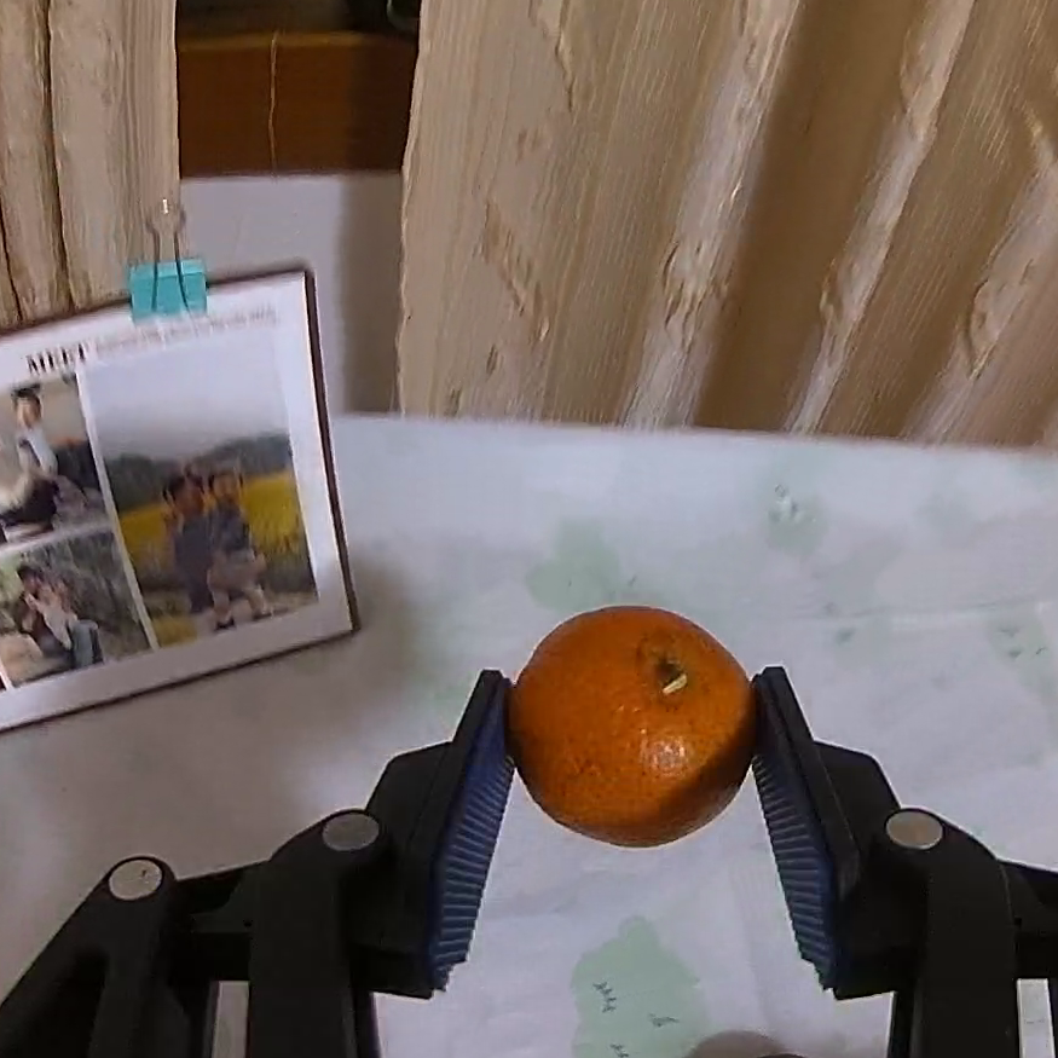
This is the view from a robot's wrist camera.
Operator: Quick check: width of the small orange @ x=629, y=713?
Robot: 1.4 in
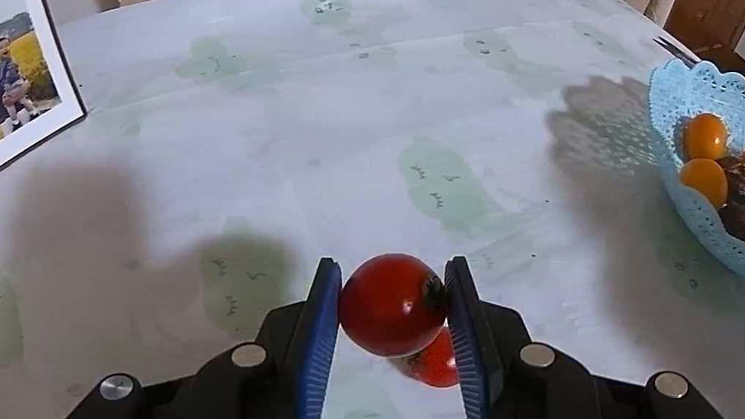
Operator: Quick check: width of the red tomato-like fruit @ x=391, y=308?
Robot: 1.1 in
